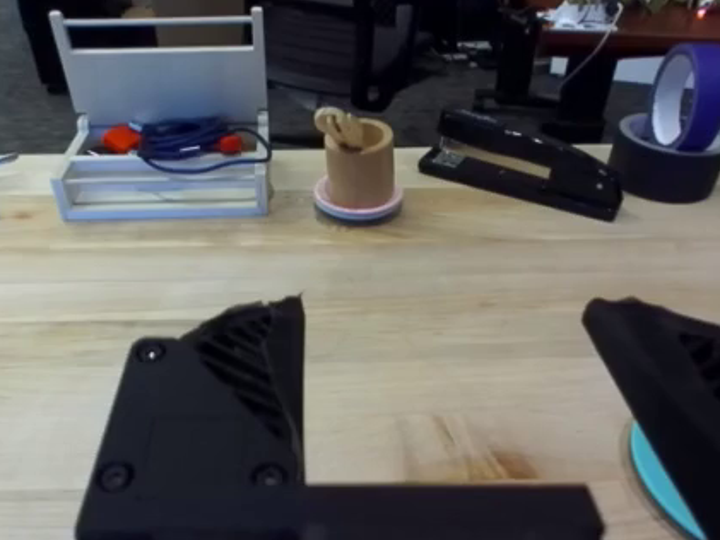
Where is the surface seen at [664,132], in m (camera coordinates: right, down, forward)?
(0.285, -0.130, 0.614)

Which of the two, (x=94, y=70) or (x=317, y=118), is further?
(x=94, y=70)

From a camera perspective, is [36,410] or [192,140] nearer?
[36,410]

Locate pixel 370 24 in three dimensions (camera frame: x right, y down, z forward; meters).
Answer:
(0.027, -0.711, 1.809)

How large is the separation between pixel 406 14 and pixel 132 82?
150.7 cm

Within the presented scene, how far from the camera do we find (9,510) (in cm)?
31.3

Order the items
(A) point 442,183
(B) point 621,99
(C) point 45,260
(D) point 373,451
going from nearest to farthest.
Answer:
(D) point 373,451, (C) point 45,260, (A) point 442,183, (B) point 621,99

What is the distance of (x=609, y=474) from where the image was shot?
0.354 meters

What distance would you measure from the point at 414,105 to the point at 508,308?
2.518m

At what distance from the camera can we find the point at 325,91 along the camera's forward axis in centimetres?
197.6

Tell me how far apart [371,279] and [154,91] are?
0.287 m

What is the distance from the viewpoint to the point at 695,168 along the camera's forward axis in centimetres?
57.1

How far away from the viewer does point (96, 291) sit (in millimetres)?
461

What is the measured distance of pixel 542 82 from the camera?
2872 mm

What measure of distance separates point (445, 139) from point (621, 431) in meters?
0.340

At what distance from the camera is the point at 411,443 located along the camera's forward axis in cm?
36.2

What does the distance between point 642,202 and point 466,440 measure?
33.9cm

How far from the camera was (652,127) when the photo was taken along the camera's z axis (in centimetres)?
61.9

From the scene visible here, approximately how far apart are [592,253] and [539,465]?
22.6 cm

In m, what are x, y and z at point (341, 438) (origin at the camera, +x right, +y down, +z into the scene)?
(-0.011, 0.098, 0.363)

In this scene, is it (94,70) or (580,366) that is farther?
(94,70)

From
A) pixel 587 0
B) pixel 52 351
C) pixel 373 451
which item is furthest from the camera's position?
pixel 587 0

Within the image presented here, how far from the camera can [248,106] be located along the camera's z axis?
0.598 m
